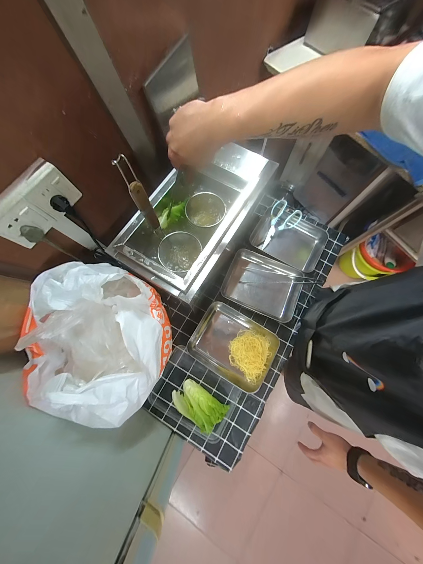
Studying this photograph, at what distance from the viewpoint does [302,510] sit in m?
1.108

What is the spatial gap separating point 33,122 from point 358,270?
5.287ft

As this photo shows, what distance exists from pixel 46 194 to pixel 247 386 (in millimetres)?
702

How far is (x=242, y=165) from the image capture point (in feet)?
1.794

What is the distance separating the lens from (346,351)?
301 mm

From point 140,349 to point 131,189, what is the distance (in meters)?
0.315

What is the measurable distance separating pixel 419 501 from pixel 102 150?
0.962 m

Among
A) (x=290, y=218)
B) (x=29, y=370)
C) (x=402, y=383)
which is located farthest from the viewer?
(x=290, y=218)

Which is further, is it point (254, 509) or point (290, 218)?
point (254, 509)

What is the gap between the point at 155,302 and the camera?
49.2 cm

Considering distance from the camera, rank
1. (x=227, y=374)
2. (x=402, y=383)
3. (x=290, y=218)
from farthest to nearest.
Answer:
1. (x=290, y=218)
2. (x=227, y=374)
3. (x=402, y=383)

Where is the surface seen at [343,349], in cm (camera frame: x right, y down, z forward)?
(21.6, 11.1, 31.0)

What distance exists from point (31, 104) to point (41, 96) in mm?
23

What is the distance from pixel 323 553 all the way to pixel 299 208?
2.130m

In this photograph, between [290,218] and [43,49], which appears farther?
[290,218]

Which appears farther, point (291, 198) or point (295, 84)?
point (291, 198)

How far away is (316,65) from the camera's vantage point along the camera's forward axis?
0.812 feet

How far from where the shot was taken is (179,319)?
0.662 metres

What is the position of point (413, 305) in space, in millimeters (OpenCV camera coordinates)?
(254, 29, 238)

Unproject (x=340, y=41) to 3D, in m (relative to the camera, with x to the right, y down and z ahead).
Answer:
(0.583, -1.088, 0.857)

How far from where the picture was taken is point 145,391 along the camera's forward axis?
0.392 meters

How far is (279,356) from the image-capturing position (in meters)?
0.628

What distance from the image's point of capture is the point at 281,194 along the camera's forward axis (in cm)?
153.3
